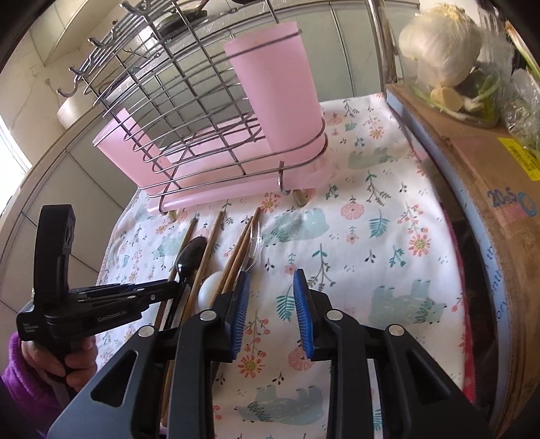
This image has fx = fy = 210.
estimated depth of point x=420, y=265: 13.5 cm
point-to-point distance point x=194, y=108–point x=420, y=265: 100.5 cm
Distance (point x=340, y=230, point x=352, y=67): 80.0 cm
